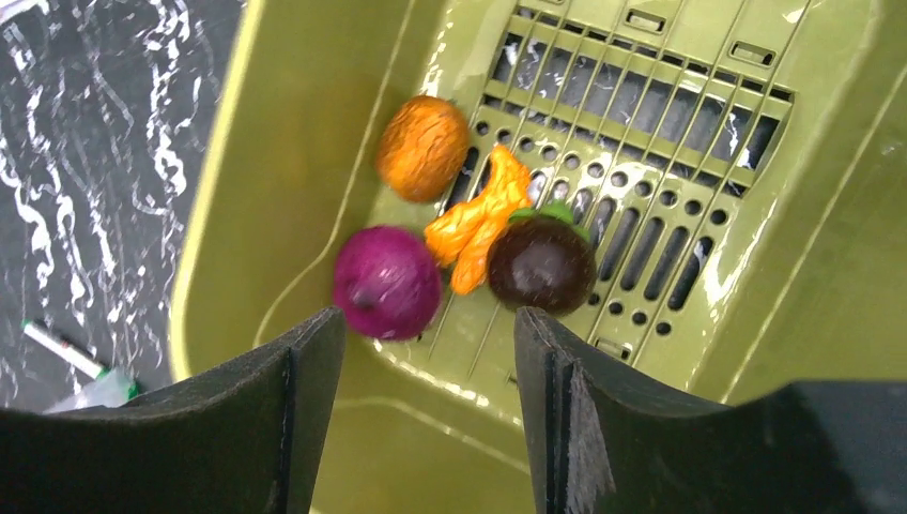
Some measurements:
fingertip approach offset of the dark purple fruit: 8.5cm
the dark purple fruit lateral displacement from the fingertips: right by 5.7cm
